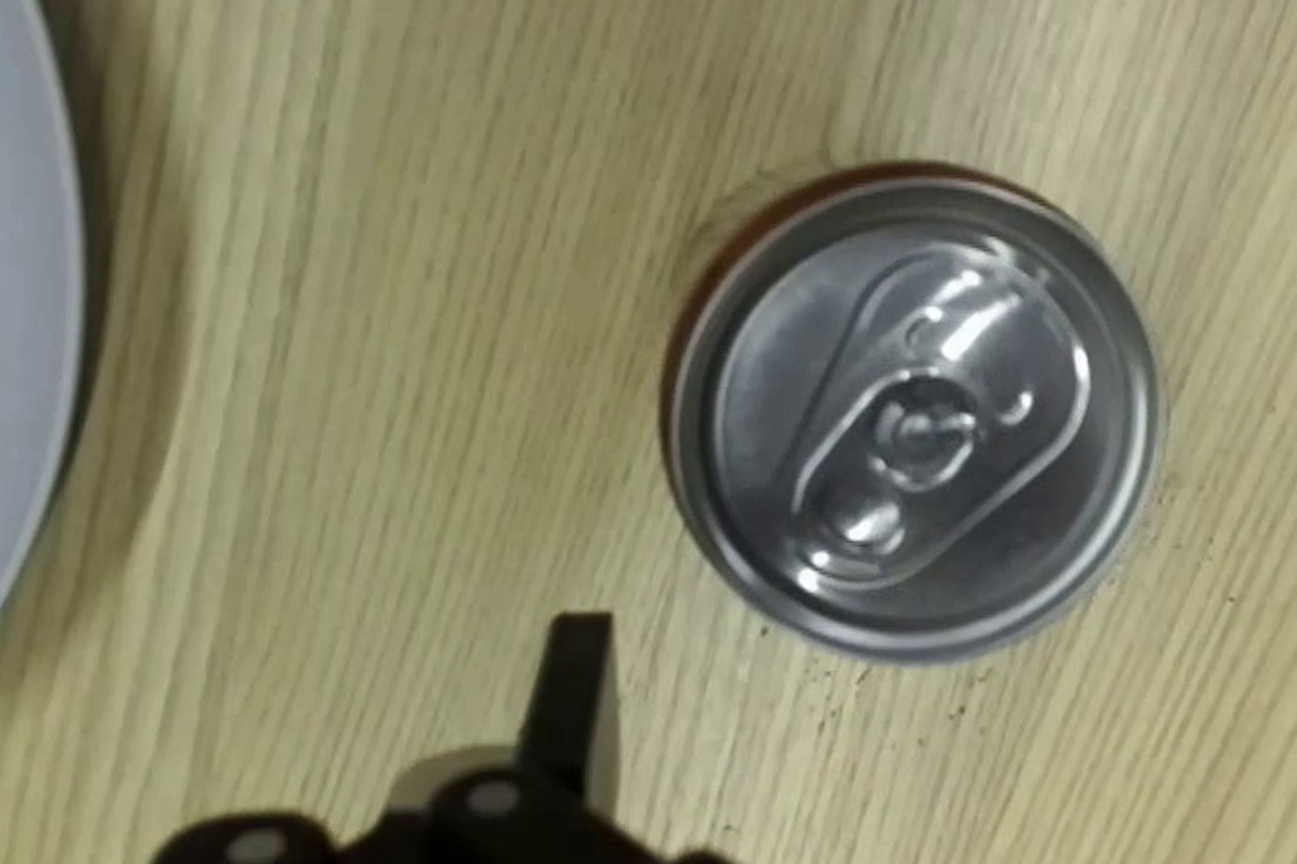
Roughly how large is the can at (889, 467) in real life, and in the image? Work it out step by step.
Physical size ≈ 5.4 cm
Edges: (820, 642), (1003, 184)
Apparent size = sqrt((1003 - 820)^2 + (642 - 184)^2) = 493 px
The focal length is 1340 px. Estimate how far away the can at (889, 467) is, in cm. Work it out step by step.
Depth = focal length * physical size / apparent size = 1340 * 5.4 / 493 = 14.7 cm
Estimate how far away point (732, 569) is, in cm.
15.1
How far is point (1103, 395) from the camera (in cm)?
14.6
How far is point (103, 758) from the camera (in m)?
0.264
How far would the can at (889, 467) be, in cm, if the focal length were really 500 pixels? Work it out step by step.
Depth = focal length * physical size / apparent size = 500 * 5.4 / 493 = 5.5 cm
